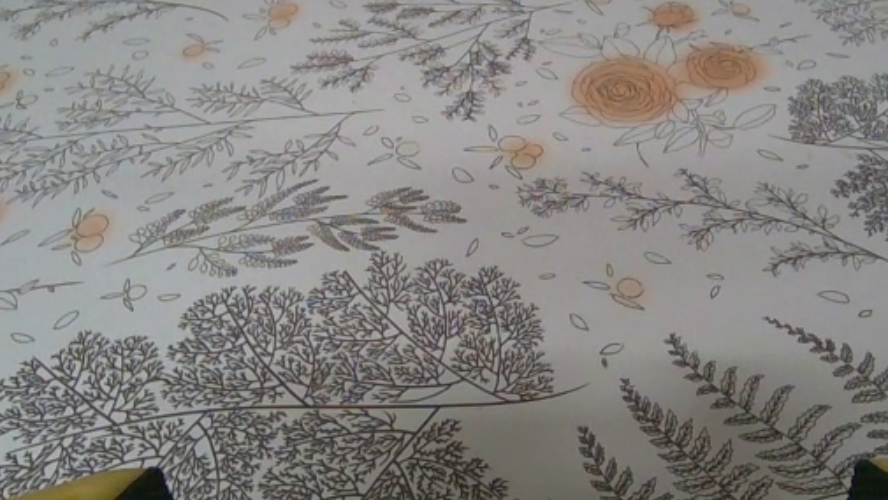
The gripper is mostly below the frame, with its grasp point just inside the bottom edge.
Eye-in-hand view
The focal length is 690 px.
After a 86 millimetres push forward along its pointing axis, is the end effector still shy of the sheet @ x=509, y=252?
Answer:
yes
